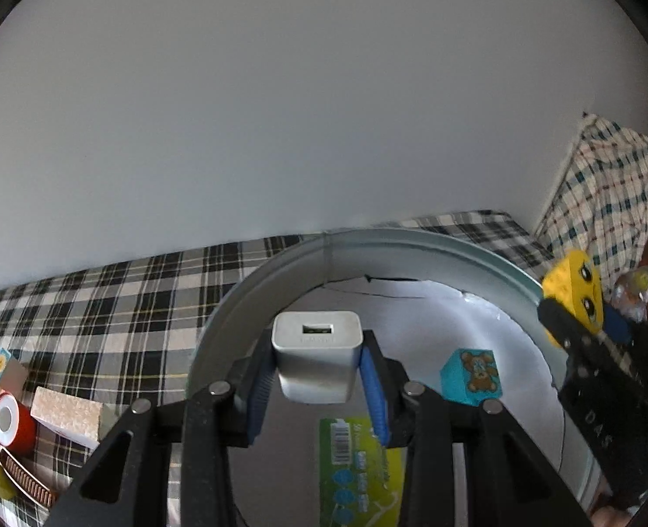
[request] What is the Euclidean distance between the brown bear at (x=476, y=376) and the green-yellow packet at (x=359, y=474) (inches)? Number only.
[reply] 4
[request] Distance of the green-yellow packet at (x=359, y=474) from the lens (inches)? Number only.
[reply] 4
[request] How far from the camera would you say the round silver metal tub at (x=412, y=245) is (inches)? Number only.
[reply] 9
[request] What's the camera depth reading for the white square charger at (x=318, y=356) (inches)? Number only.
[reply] 4
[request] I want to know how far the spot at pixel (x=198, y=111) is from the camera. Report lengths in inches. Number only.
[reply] 8
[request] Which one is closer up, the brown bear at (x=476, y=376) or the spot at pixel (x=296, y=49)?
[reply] brown bear at (x=476, y=376)
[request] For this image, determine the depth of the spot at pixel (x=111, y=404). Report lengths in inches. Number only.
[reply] 5
